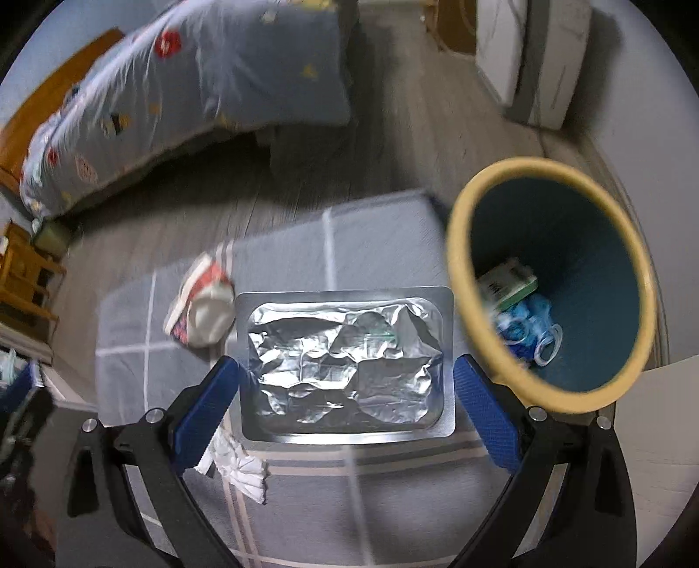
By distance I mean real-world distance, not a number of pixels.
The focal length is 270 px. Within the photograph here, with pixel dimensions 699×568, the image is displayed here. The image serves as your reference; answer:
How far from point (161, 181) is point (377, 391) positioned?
109.4cm

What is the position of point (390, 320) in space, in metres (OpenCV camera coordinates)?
(0.018, 0.014, 0.107)

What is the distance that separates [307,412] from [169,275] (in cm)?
30.7

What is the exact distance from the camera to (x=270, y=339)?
107mm

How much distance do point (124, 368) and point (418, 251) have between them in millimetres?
410

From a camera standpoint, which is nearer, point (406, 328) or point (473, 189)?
point (406, 328)

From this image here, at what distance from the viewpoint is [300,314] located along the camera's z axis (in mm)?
109

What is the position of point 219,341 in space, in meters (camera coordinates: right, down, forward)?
(-0.134, 0.059, 0.259)

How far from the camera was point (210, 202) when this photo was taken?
673 mm

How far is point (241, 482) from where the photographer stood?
0.20m

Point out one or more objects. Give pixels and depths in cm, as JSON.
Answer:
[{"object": "silver foil blister sheet", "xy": [345, 362], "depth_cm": 10.1}]

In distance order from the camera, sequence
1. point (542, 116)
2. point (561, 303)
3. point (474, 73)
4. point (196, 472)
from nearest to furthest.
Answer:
point (196, 472) → point (561, 303) → point (542, 116) → point (474, 73)

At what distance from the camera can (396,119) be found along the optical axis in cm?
66.9

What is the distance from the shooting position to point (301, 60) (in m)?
0.34

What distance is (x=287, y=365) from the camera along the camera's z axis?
103 mm

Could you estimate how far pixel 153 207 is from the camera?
0.75 m

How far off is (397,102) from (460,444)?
2.923 ft

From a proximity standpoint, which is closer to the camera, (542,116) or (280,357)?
(280,357)
